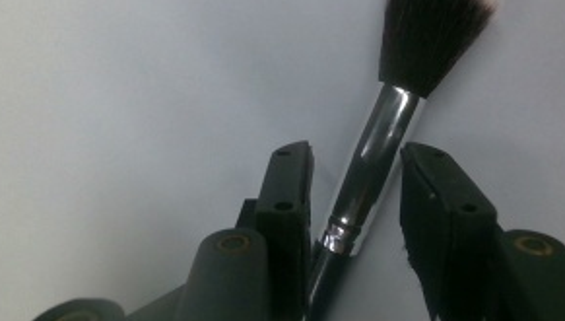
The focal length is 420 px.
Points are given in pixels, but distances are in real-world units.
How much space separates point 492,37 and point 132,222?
124mm

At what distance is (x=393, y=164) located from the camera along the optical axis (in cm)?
11.4

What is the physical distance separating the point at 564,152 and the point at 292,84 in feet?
0.26

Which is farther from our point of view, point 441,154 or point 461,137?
point 461,137

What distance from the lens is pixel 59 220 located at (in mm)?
153

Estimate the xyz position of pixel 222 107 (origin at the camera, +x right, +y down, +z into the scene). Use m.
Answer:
(-0.018, -0.016, 0.131)

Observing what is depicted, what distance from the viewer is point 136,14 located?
0.13m

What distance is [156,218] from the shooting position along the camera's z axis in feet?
0.47

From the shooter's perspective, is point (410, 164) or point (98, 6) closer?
point (410, 164)

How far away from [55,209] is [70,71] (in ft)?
0.16

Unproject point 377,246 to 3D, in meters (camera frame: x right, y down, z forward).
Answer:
(0.029, 0.025, 0.124)

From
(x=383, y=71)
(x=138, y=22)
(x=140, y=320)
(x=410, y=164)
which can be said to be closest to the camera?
(x=140, y=320)

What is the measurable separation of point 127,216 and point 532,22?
136 mm

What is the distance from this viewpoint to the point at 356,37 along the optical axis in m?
0.12

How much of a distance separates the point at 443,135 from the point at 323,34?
4.5cm

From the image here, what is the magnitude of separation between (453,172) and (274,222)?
0.04 metres

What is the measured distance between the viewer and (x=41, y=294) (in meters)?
0.16

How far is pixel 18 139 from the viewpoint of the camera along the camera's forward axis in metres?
0.15

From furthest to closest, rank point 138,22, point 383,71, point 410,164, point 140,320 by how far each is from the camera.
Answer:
point 138,22
point 383,71
point 410,164
point 140,320

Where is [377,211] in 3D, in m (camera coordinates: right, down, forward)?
(0.028, 0.015, 0.123)

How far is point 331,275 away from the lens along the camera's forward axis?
0.12 metres

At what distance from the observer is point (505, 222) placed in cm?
11.4

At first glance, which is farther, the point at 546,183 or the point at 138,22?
the point at 138,22
